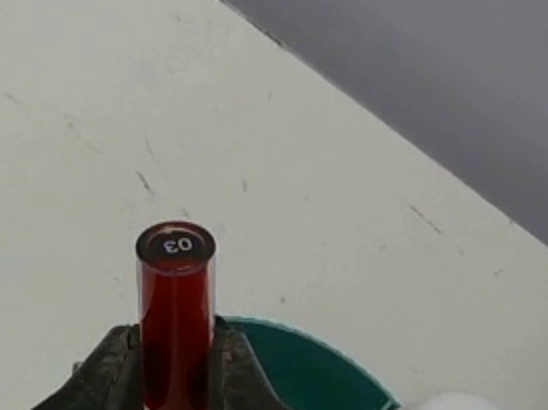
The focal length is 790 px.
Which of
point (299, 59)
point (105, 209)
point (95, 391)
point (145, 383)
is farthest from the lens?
point (299, 59)

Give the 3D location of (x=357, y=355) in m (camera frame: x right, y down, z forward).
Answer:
(0.042, 0.078, 0.408)

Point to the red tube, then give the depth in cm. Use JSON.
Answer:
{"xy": [177, 353], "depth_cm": 13.3}

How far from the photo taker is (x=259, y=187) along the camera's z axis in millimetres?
440

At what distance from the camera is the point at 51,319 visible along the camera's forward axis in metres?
0.334

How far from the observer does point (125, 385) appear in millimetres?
110

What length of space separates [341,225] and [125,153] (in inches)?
5.17

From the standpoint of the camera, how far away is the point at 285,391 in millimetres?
288

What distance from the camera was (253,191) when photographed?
43.6cm

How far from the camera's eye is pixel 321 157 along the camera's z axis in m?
0.480

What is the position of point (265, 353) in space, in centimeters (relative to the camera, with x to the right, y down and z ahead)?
(-0.4, 5.3, 28.1)

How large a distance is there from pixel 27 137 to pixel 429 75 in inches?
11.28

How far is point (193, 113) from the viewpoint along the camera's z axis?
1.465ft

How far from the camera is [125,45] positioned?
45.0cm

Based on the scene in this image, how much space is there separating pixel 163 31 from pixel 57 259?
0.586ft

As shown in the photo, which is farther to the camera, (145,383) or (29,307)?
(29,307)

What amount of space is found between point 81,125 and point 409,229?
0.206 m

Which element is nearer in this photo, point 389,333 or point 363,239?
point 389,333

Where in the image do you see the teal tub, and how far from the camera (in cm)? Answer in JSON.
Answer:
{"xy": [313, 359], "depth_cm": 28.1}
